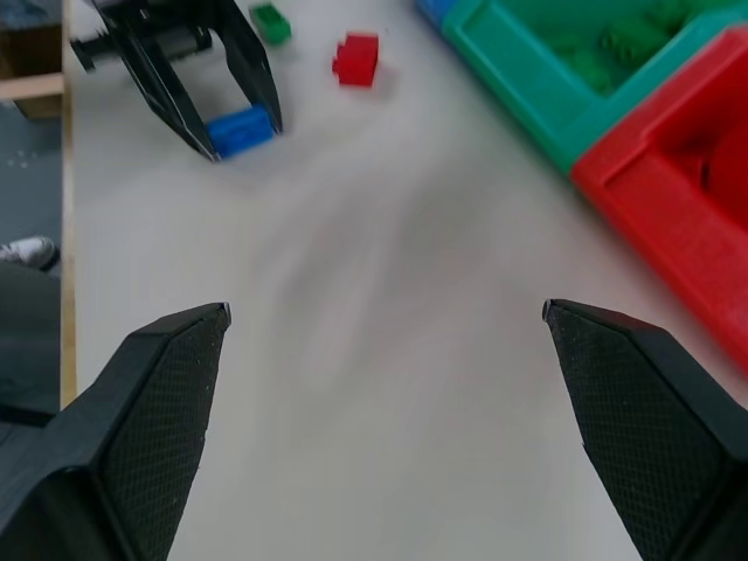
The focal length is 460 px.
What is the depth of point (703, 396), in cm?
6.2
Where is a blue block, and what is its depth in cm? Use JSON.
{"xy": [246, 129], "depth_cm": 22.4}
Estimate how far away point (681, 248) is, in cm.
16.6
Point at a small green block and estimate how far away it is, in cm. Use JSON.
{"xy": [274, 28], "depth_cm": 27.8}
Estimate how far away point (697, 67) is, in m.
0.167
